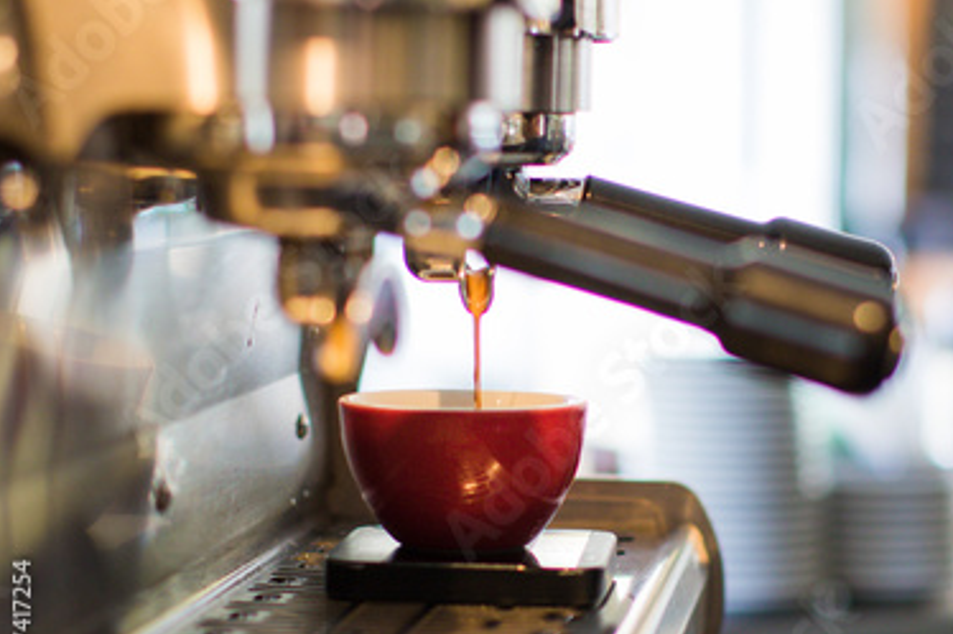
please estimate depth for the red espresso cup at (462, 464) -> 857 mm
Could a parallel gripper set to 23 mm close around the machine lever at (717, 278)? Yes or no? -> no
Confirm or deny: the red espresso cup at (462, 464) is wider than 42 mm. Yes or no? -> yes
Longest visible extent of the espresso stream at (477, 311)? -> 44 mm
